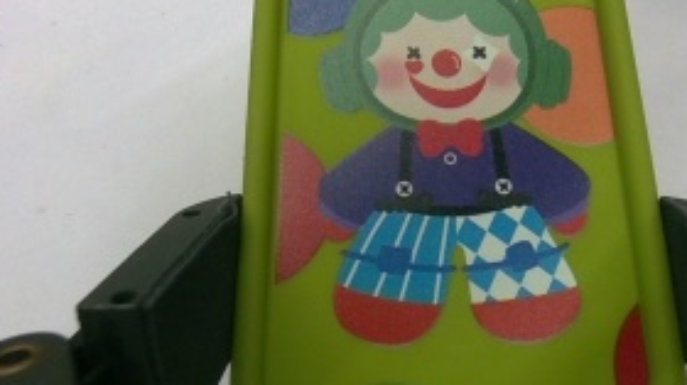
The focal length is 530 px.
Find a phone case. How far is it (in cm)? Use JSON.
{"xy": [457, 342], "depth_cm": 8.1}
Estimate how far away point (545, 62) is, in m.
0.10
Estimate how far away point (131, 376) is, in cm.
6.2
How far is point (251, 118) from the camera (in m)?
0.09
